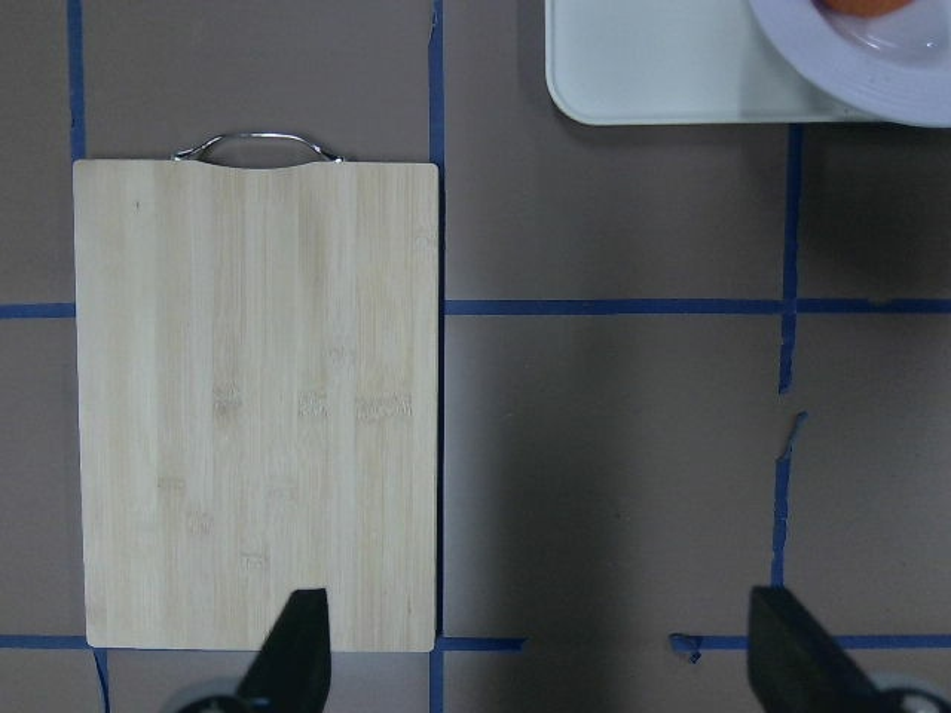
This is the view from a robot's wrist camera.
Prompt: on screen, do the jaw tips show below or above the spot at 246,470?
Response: below

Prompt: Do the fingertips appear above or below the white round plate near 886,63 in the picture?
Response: below

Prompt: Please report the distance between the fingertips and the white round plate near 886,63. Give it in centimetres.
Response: 43.3

